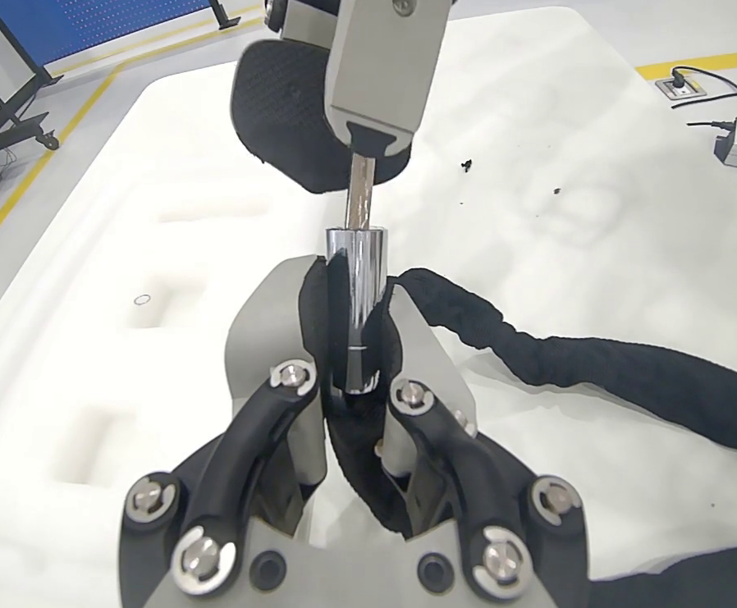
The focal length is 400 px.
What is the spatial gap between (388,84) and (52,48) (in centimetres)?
400.7

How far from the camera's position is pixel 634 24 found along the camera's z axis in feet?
5.183

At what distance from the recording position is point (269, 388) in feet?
0.288

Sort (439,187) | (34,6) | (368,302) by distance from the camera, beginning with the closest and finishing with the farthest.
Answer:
(368,302) < (439,187) < (34,6)

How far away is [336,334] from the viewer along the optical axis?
0.117m

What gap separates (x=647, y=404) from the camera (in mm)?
187

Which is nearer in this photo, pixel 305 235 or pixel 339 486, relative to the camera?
pixel 339 486

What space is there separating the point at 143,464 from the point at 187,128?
0.410m

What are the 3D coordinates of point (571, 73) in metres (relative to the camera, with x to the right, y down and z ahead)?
(0.206, -0.233, 0.389)

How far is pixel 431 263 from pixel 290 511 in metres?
0.208

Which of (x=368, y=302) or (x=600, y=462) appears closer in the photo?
(x=368, y=302)

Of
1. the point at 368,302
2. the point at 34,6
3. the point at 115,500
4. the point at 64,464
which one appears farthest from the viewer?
the point at 34,6

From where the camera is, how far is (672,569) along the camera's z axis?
0.493 feet

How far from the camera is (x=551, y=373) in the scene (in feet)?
0.638

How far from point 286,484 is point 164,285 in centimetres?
22.7

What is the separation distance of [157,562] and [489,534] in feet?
0.177

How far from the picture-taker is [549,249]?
0.863 ft

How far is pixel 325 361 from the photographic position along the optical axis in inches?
4.40

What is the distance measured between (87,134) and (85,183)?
2.228 metres

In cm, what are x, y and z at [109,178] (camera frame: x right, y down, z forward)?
(-28.6, -13.9, 41.3)

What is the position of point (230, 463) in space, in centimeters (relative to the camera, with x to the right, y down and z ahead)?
(-2.6, 3.0, 7.3)

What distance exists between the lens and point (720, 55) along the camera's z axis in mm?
1350

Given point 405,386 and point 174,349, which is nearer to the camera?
point 405,386
